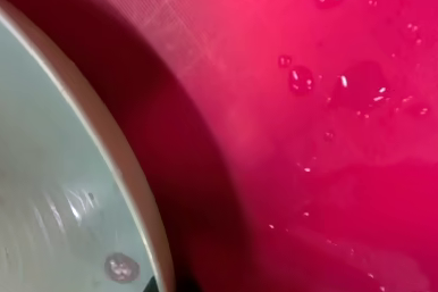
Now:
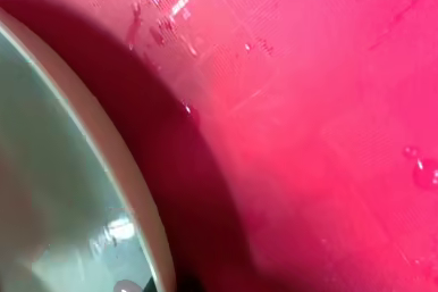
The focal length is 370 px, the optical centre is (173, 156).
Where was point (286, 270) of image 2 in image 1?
[195, 193]
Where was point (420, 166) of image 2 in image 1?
[295, 77]
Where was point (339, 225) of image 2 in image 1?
[234, 141]
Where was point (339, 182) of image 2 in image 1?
[229, 99]
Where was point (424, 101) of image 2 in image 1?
[290, 11]
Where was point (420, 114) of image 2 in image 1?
[288, 24]
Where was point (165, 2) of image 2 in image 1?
out of view
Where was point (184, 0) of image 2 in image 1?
out of view
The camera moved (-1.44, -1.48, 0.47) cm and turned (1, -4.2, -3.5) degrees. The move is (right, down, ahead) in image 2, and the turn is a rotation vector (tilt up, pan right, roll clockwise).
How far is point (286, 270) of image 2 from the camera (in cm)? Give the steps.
In image 1: (195, 193)
Lens distortion: small
Without the rotation = (195, 193) rotated by (-1, 4.2, 3.5) degrees = (220, 202)
Disparity in y = 202 - 270 = -68 px
Pixels from centre = 202 - 156 = 46 px
Depth = (focal length * move down - pixels from centre * move ahead) / disparity = (370 * (-1.48) - 46 * 0.47) / (-68) = (-547.6 - 21.62) / (-68) = -569.22 / (-68) = 8.4 cm
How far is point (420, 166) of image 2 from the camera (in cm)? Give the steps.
In image 1: (295, 77)
Lens distortion: small
Without the rotation = (295, 77) rotated by (-1, 4.2, 3.5) degrees = (330, 90)
Disparity in x = 330 - 420 = -90 px
Pixels from centre = 330 - 173 = 157 px
Depth = (focal length * move right - pixels from centre * move ahead) / disparity = (370 * (-1.44) - 157 * 0.47) / (-90) = (-532.8 - 73.79) / (-90) = -606.59 / (-90) = 6.7 cm
